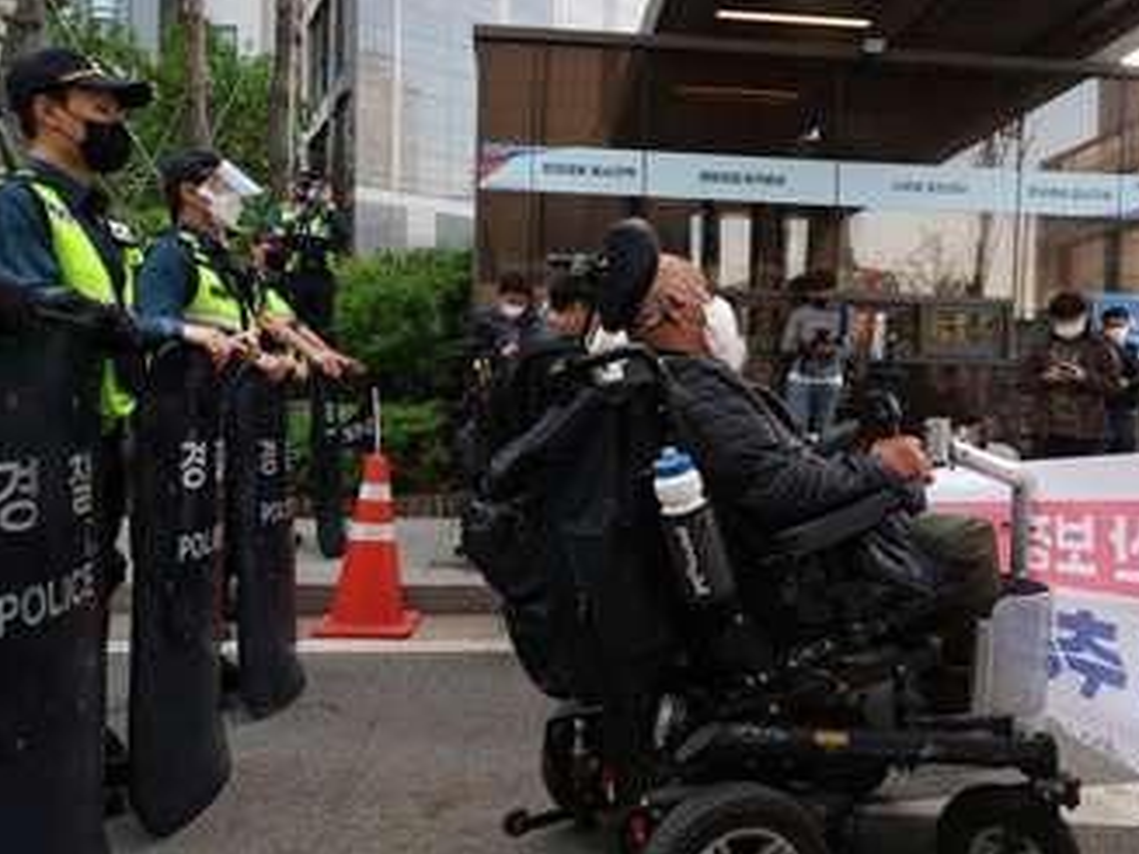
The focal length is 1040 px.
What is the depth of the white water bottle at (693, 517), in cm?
206.1
